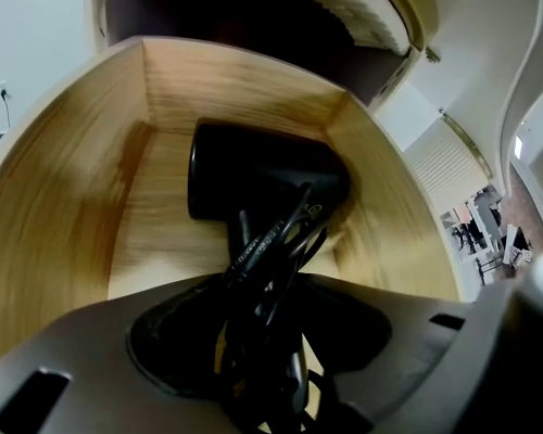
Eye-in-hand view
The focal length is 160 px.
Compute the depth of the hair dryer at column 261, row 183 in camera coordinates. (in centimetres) 9.4 cm
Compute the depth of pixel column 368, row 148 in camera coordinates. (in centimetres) 11.6 cm
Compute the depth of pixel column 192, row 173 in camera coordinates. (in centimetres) 8.1 cm
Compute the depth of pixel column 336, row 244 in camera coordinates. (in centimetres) 15.5 cm
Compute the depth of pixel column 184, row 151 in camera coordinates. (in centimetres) 13.6 cm
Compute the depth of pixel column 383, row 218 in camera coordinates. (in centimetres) 10.8 cm
